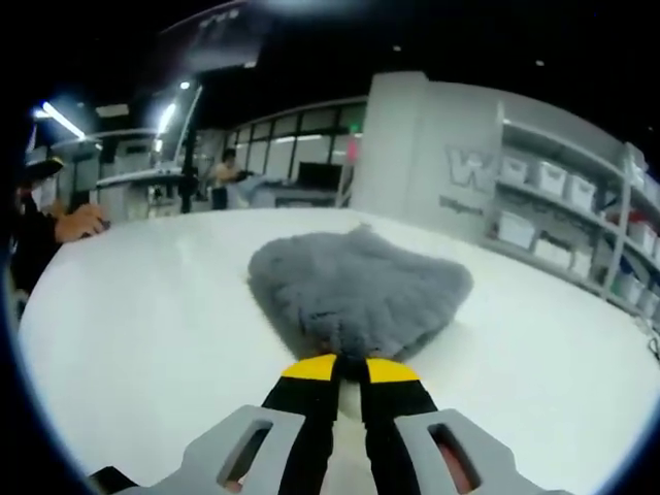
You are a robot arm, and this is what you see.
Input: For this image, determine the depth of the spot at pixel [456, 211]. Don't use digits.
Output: Two hundred twenty-four centimetres
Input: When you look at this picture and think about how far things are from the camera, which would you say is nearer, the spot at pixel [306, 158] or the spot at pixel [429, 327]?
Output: The spot at pixel [429, 327]
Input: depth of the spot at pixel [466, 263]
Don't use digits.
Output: Fifty centimetres
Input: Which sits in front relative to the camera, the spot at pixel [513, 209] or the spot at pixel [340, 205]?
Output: The spot at pixel [513, 209]
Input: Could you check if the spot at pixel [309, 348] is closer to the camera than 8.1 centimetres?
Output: No
